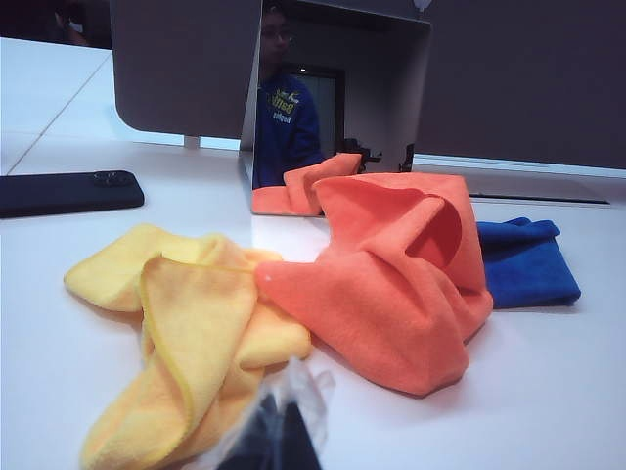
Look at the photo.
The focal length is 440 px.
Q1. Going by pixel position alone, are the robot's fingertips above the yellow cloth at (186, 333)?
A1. no

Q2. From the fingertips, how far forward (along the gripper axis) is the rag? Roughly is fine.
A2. 8 inches

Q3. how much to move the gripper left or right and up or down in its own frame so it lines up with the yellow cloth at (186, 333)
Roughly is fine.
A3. 3 inches to the left and 4 inches down

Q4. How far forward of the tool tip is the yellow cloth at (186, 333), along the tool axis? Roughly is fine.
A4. 6 inches

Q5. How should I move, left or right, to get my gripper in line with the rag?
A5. right

